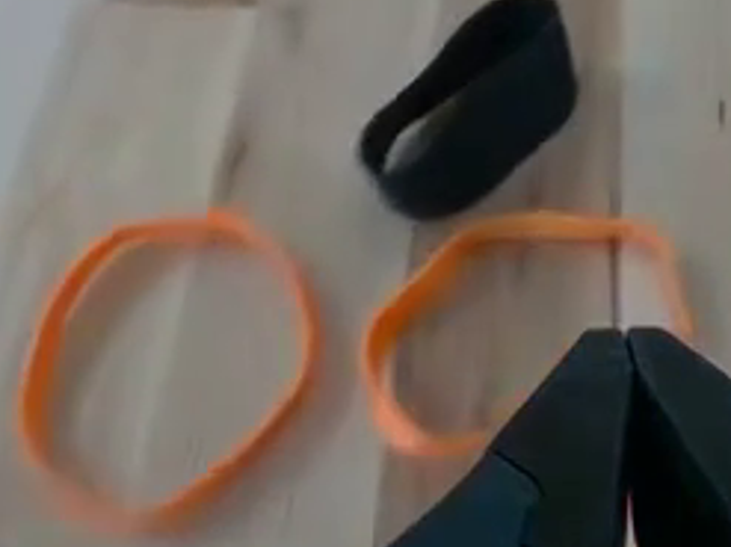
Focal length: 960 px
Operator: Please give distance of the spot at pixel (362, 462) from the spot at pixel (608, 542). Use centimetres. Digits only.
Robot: 12.5
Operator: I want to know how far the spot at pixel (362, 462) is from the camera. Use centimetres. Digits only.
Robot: 18.3
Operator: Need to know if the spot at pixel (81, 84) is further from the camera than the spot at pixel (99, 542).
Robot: yes
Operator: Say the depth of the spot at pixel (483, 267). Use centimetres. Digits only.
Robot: 19.6
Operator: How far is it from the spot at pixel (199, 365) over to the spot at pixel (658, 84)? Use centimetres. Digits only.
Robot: 11.5
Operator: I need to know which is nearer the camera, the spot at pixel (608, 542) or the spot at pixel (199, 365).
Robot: spot at pixel (608, 542)
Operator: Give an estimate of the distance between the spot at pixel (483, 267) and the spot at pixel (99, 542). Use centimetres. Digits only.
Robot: 8.6
